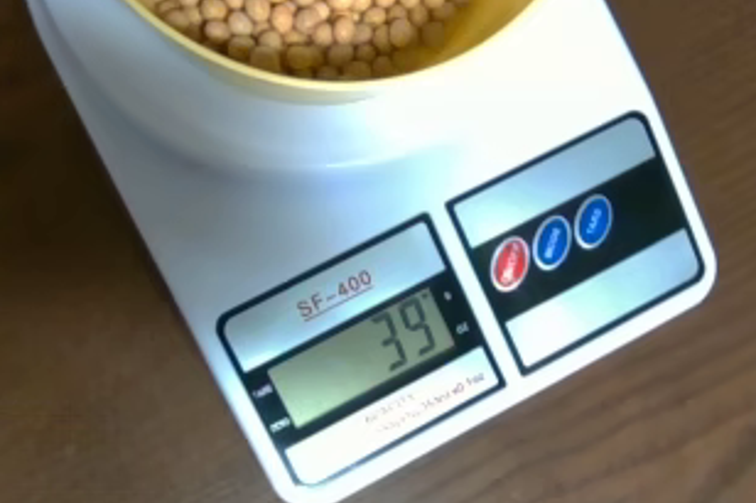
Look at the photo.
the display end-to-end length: 5.2 centimetres
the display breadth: 1.9 centimetres
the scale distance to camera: 22.6 centimetres
